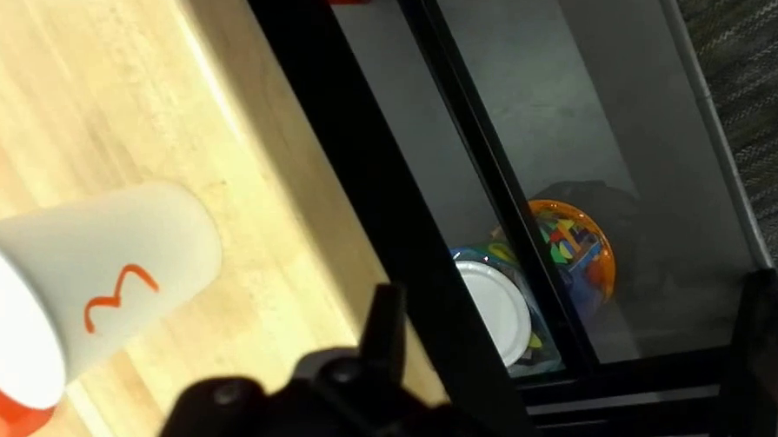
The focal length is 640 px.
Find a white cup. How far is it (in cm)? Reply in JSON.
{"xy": [52, 281], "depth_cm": 23.1}
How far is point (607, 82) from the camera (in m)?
1.16
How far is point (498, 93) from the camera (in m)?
1.26
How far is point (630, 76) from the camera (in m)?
1.14
